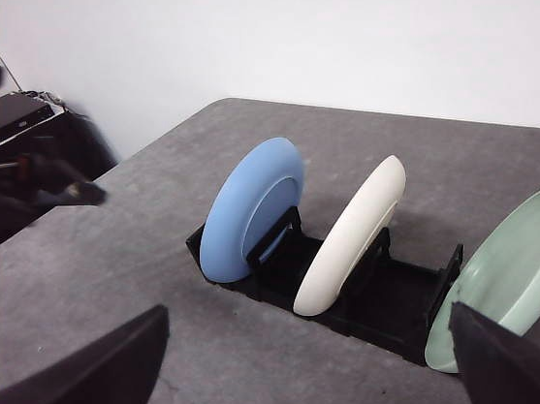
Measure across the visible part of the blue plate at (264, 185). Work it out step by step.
Physical span ≈ 18.4 cm
Edges: (204, 273), (294, 147)
Span in pixels = √((294 − 204)² + (273 − 147)²) = 155 px
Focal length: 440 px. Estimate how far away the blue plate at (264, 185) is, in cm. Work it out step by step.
Depth = focal length × physical span ÷ span in pixels = 440 × 18.4 ÷ 155 = 52.2 cm
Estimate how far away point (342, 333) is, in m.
0.501
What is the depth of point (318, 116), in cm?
94.2
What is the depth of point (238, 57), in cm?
102.6
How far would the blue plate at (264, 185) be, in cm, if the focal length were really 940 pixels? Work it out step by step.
Depth = focal length × physical span ÷ span in pixels = 940 × 18.4 ÷ 155 = 111.6 cm
